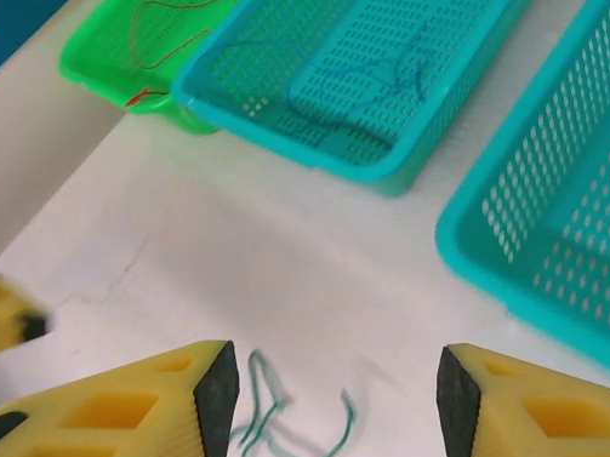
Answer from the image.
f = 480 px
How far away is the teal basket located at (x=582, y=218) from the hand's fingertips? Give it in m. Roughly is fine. 0.33 m
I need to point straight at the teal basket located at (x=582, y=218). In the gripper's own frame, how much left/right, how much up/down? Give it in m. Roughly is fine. right 0.19 m, then down 0.11 m
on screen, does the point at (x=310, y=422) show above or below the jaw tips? below
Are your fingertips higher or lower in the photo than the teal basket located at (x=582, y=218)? lower
